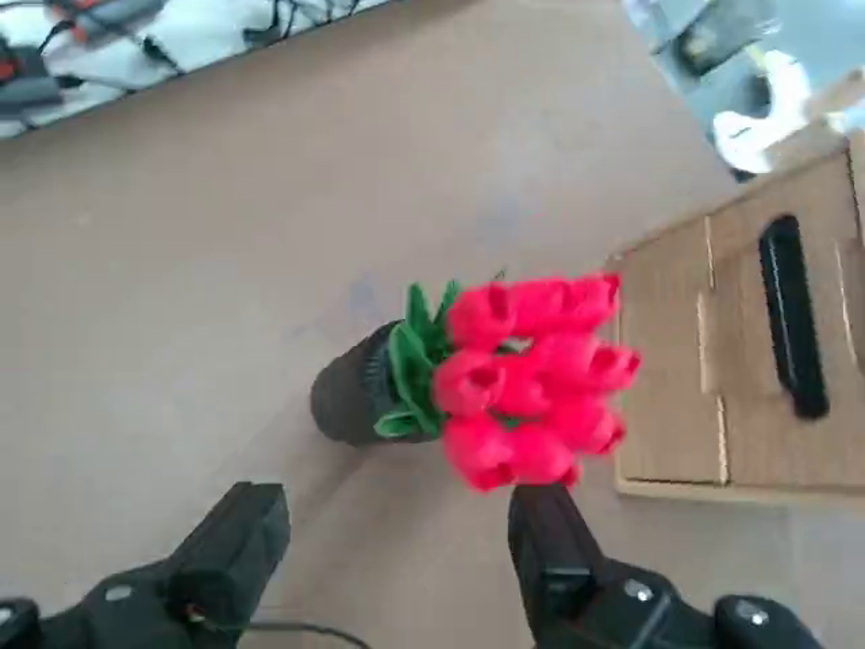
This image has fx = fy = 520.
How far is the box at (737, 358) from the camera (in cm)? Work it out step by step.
Actual size ≈ 32.4 cm
Edge pixels: (737, 198), (737, 499)
Size in the image = 499 − 198 = 301 px
Distance from the camera = focal length × actual size ÷ size in the image = 520 × 32.4 ÷ 301 = 56.0 cm
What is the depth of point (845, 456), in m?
0.44
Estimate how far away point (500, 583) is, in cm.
58.2
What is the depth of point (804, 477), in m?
0.46
